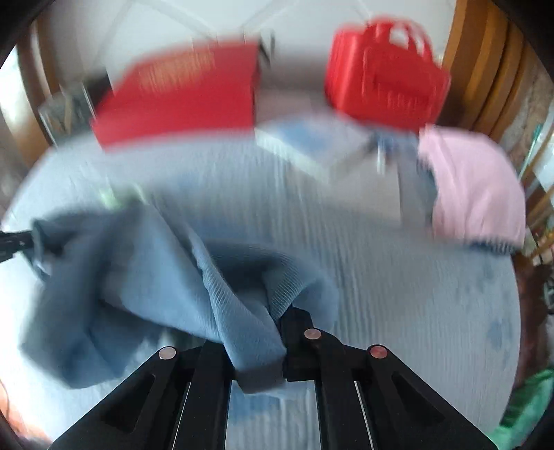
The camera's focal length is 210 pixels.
Q1. I'd like to know the distance between the point at <347, 102> and the point at <275, 222>. Answer in cm. Tell me briefly.
A1. Somewhere around 34.1 cm.

Q2. From the camera's point of view, is the point at <275, 222> or the point at <200, 167> farther away? Tell me briefly.
A2. Probably the point at <200, 167>.

Q3. By how much does the camera's distance to the point at <292, 65> exceed its distance to the point at <376, 168>? Answer in cm. Tell me briefly.
A3. By about 18.9 cm.

Q4. Based on this photo, what's the distance between the point at <261, 144> and the point at <381, 173>? Answer in cm. Tell me briefly.
A4. Best guess: 22.9 cm.

Q5. If I'm looking through this camera, how far away is the point at <347, 102>? Answer in cm. Answer in a sentence.
A5. The point at <347, 102> sits about 38.7 cm away.

Q6. Find the distance between the point at <381, 173> and the camera. Answer in cm. Tell me briefly.
A6. About 34.8 cm.

Q7. depth of the point at <261, 144>
Answer in cm. Tell me briefly.
A7. Depth: 36.6 cm.

